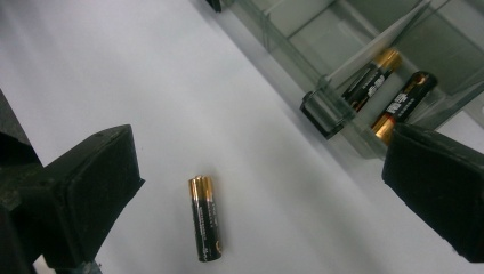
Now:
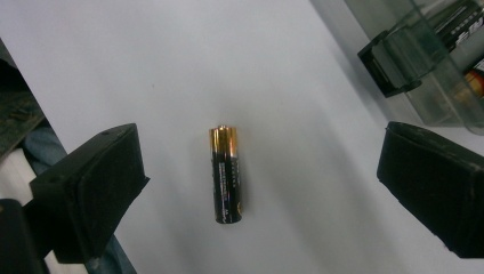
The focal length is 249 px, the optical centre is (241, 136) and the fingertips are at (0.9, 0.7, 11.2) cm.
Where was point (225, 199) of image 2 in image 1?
[205, 238]
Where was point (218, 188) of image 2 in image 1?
[198, 230]
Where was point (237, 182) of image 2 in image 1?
[215, 223]
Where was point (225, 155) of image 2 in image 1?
[202, 200]
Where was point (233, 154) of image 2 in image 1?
[209, 199]
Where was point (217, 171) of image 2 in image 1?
[196, 215]
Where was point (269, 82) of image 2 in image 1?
[235, 137]
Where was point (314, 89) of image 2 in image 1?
[271, 139]
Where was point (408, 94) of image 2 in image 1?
[343, 135]
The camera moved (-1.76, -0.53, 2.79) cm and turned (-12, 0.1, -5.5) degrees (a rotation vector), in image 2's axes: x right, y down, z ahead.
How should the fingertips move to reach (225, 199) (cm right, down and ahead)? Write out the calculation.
Match in image 1: (205, 238)
Lens distortion: small
With the camera's turn undone = (205, 238) rotated by (12, -0.1, 5.5) degrees = (200, 178)
Parallax in x = 200 - 225 = -25 px
Pixels from centre = 200 - 241 = -41 px
Depth = (focal length * move right - pixels from centre * move ahead) / parallax = (249 * (-1.76) - (-41) * 2.79) / (-25) = (-438.24 - (-114.39)) / (-25) = -323.85 / (-25) = 13.0 cm
Right of the camera = (x - centre x) * depth / focal length = (225 - 241) * 13.0 / 249 = -0.8 cm
Down from the camera = (y - centre y) * depth / focal length = (199 - 136) * 13.0 / 249 = 3.3 cm
Offset = (right, down, depth) - fingertips = (-0.8, 3.3, 13.0) - (0.9, 0.7, 11.2) = (-1.7, 2.6, 1.8) cm
Between the fingers? no
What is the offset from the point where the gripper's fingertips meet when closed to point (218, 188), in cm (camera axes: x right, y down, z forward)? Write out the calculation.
Match in image 1: (198, 230)
Lens distortion: small
With the camera's turn undone = (198, 230) rotated by (12, -0.1, 5.5) degrees = (194, 170)
Parallax in x = 194 - 218 = -24 px
Pixels from centre = 194 - 241 = -47 px
Depth = (focal length * move right - pixels from centre * move ahead) / parallax = (249 * (-1.76) - (-47) * 2.79) / (-24) = (-438.24 - (-131.13)) / (-24) = -307.11 / (-24) = 12.8 cm
Right of the camera = (x - centre x) * depth / focal length = (218 - 241) * 12.8 / 249 = -1.2 cm
Down from the camera = (y - centre y) * depth / focal length = (188 - 136) * 12.8 / 249 = 2.7 cm
Offset = (right, down, depth) - fingertips = (-1.2, 2.7, 12.8) - (0.9, 0.7, 11.2) = (-2.1, 2.0, 1.6) cm
Between the fingers? no
